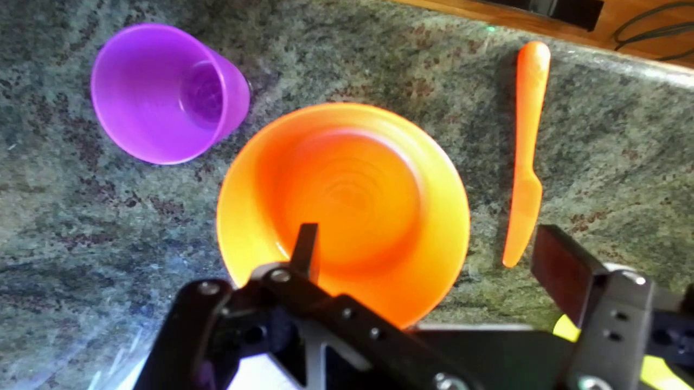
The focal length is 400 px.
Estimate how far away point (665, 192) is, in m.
0.309
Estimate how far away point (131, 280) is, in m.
0.345
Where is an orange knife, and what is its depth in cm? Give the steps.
Location: (533, 56)
Opposite edges: (519, 259), (536, 41)
Span in pixels = √((536 - 519)² + (259 - 41)²) = 219 px
Physical span ≈ 16.6 cm
Distance = focal length × physical span / span in pixels = 400 × 16.6 / 219 = 30.3 cm
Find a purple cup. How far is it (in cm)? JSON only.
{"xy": [169, 90], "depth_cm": 28.9}
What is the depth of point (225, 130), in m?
0.241
